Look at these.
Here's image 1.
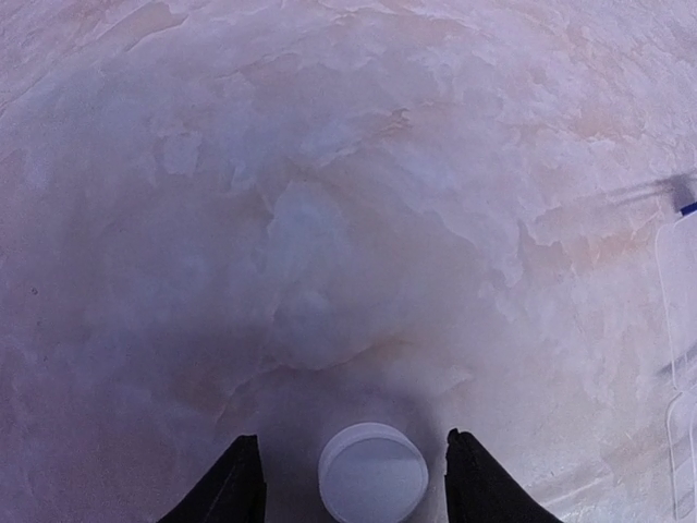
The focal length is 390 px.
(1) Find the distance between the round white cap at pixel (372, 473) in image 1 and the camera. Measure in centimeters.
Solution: 8.9 centimetres.
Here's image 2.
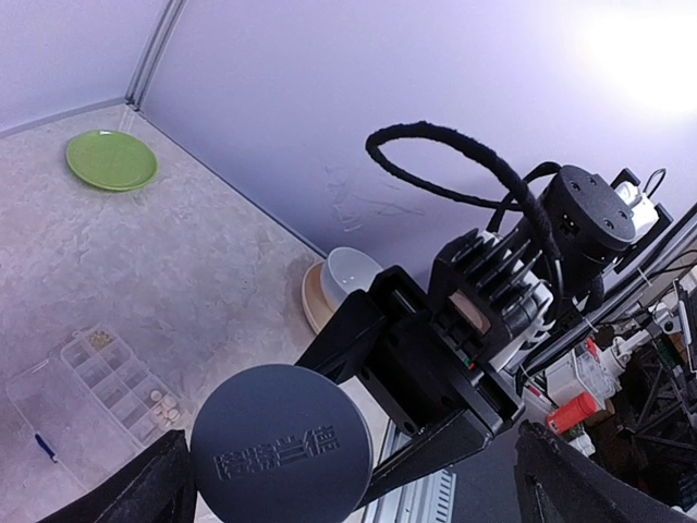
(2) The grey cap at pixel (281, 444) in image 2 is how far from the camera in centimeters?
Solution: 9.2 centimetres.
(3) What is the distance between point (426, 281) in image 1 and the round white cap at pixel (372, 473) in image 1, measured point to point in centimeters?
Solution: 5.7 centimetres.
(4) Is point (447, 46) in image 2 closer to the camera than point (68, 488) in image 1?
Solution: No.
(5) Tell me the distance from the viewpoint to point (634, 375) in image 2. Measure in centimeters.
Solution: 311.9 centimetres.
